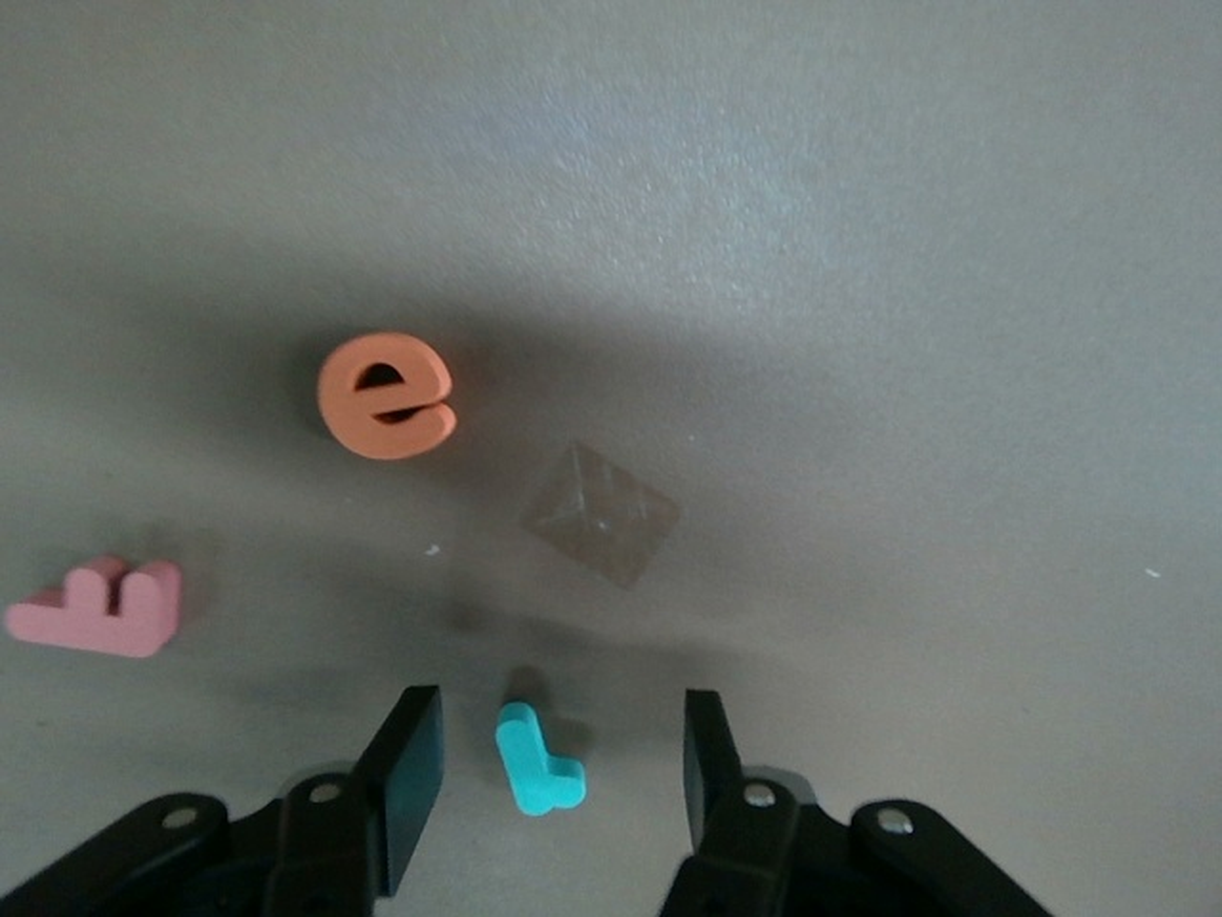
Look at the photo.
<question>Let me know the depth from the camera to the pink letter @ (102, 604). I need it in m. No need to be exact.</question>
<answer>The depth is 0.15 m.</answer>
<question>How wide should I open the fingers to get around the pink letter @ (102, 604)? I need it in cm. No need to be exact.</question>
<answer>Just about 2 cm.</answer>
